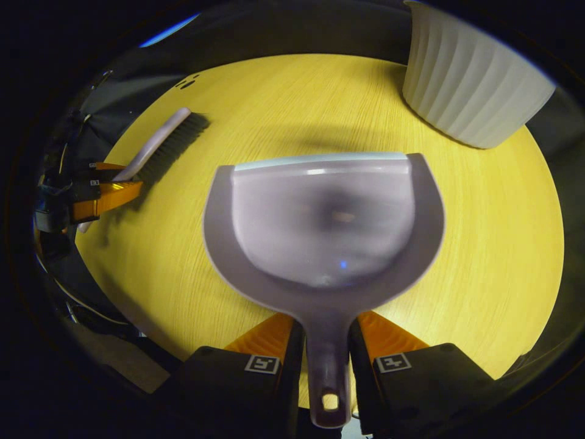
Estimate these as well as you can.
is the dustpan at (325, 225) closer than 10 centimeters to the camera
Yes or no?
no
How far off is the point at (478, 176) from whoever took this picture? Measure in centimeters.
15.9 centimeters
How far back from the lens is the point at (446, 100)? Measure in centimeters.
12.6 centimeters
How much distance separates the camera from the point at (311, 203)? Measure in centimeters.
16.4 centimeters
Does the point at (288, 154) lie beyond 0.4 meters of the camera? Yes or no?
no
